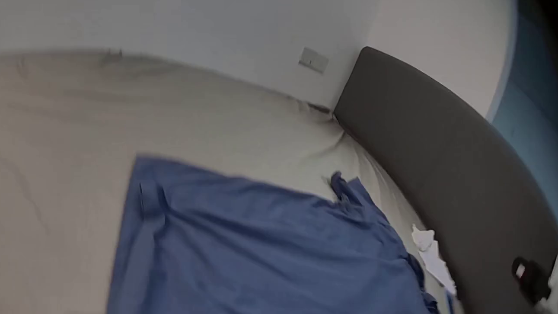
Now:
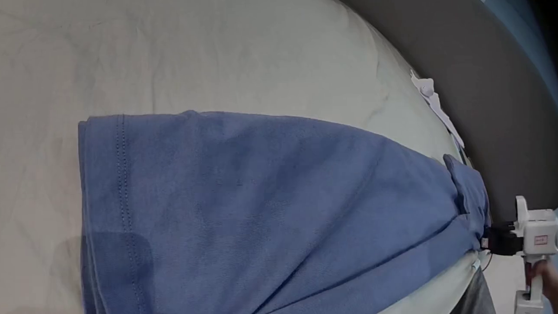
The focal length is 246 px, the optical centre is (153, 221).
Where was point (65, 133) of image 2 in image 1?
out of view
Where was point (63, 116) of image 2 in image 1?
out of view
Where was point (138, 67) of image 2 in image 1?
out of view
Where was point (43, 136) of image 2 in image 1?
out of view
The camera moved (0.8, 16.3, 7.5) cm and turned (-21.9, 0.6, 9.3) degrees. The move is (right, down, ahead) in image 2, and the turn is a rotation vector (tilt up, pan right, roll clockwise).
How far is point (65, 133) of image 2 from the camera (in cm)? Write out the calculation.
Match in image 1: out of view, so can't triangulate
Estimated depth ≈ 15.4 cm
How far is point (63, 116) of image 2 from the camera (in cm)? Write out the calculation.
Match in image 1: out of view, so can't triangulate
Estimated depth ≈ 15.9 cm
